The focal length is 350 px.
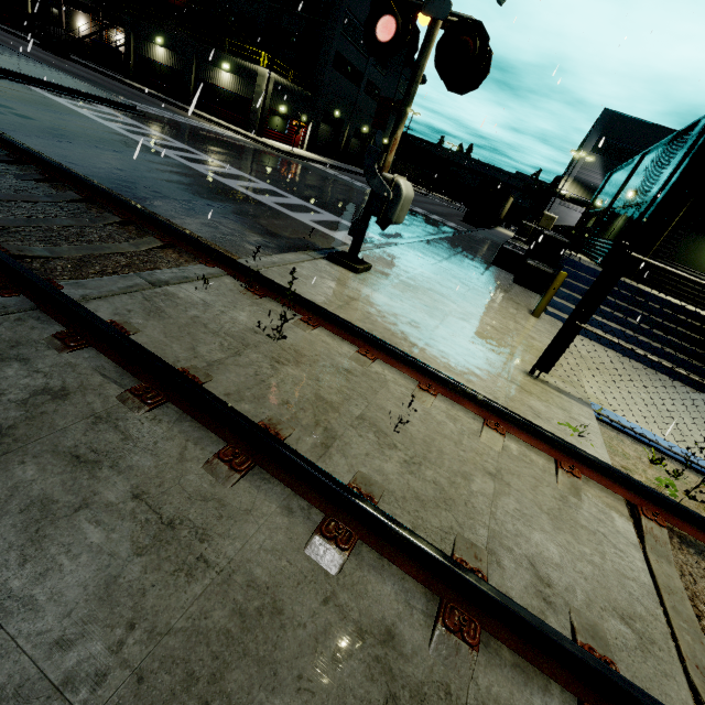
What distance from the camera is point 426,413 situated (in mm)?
3467

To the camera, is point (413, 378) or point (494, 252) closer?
point (413, 378)

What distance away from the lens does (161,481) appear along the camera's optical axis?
197 cm

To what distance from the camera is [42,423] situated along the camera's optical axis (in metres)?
2.01

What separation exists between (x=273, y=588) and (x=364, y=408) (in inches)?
66.1

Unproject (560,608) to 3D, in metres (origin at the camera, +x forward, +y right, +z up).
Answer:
(2.17, 1.28, -1.58)

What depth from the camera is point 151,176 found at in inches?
330

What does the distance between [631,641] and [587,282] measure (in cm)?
1066

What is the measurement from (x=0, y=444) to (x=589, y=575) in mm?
3713

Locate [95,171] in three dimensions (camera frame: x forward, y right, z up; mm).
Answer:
(7215, -5265, 3709)

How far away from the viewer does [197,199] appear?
8.08 meters

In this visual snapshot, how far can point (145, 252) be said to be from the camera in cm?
446

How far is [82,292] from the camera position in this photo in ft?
10.3

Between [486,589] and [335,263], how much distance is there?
571 centimetres

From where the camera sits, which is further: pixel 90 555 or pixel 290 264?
pixel 290 264

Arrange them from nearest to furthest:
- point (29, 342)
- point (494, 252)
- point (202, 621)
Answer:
point (202, 621)
point (29, 342)
point (494, 252)

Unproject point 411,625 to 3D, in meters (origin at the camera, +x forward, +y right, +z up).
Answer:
(1.79, 0.30, -1.39)

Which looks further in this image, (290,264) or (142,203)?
(142,203)

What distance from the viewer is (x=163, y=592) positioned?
61.2 inches

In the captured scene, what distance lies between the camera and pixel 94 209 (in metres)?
4.98

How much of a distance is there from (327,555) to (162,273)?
3460 millimetres

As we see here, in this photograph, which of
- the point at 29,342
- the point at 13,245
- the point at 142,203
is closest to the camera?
the point at 29,342

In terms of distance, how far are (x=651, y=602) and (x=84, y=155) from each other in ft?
37.8
